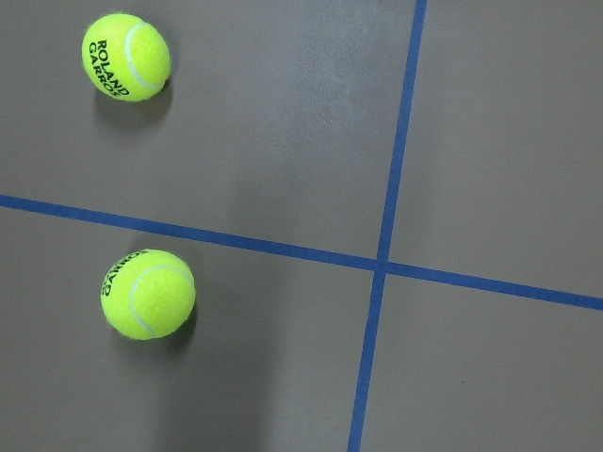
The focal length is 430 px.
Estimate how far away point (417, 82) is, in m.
0.399
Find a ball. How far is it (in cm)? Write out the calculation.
Pixel: (124, 51)
Endpoints: (82, 57), (169, 57)
Size in pixels = 169 − 82 = 87 px
Actual size ≈ 6.6 cm
Depth = focal length × actual size / size in pixels = 430 × 6.6 / 87 = 32.6 cm
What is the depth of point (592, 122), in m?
0.396
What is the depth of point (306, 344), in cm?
36.8
